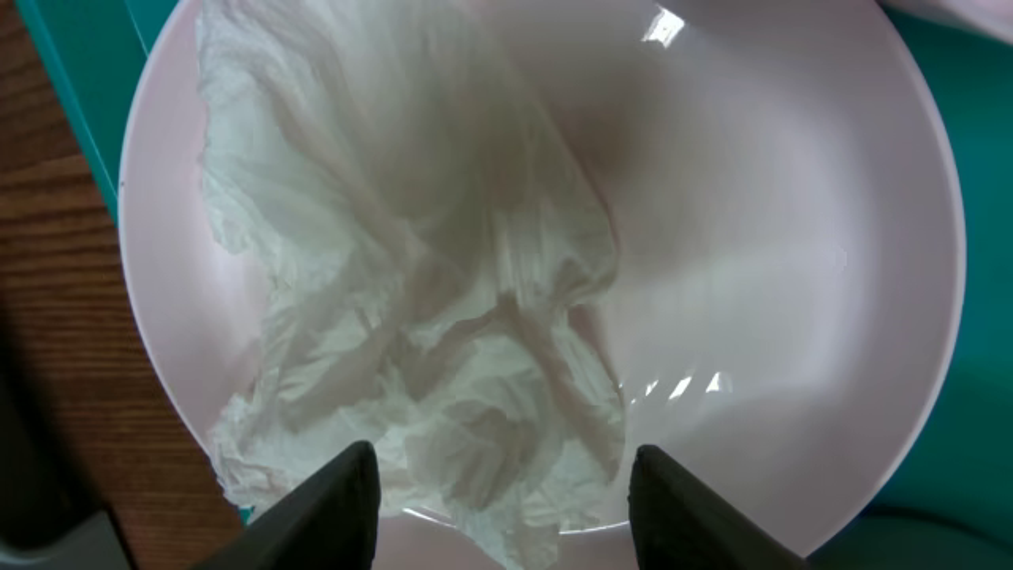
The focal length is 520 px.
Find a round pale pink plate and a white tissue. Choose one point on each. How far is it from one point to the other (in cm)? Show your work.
Round pale pink plate: at (744, 108), depth ≈ 10.2 cm
White tissue: at (399, 190), depth ≈ 11.7 cm
Gap in the image plane ≈ 7.3 cm
Depth gap = 11.7 - 10.2 = 1.5 cm
Distance = √(gap in the image plane² + depth gap²) = √(7.3² + 1.5²) = 7.5 cm
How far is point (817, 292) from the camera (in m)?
0.113
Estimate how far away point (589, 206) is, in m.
0.118
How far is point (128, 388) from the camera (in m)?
0.178
